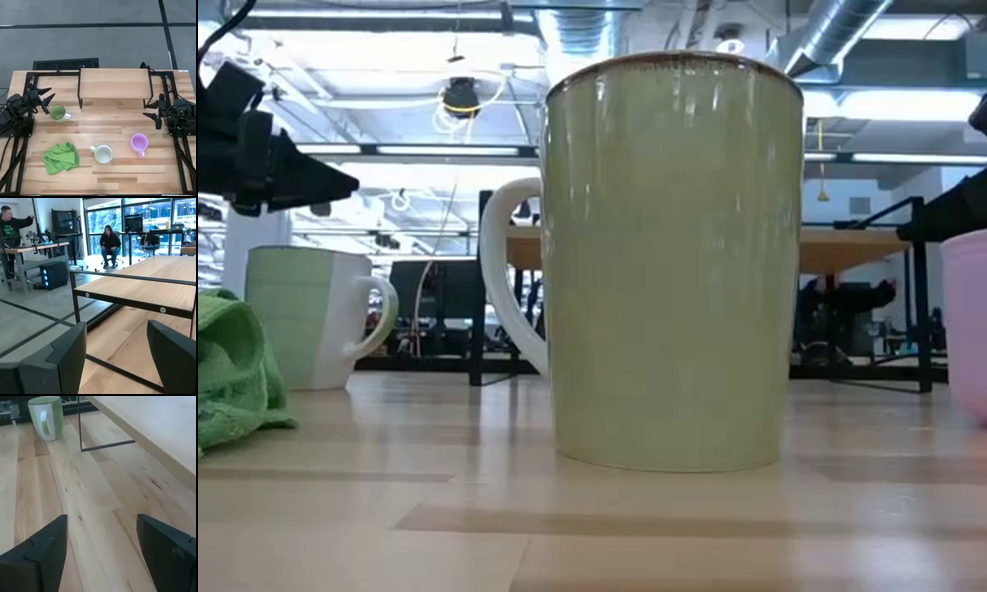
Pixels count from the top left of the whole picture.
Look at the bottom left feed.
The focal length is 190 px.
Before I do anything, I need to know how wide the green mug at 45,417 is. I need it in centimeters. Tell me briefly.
Width-wise, the green mug at 45,417 comes in at 8.4 centimeters.
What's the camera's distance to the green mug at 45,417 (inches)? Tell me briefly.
In camera coordinates, the green mug at 45,417 has a depth of 18.3 inches.
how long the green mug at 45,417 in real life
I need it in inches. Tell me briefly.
A ruler laid along the green mug at 45,417 would read about 5.0 inches.
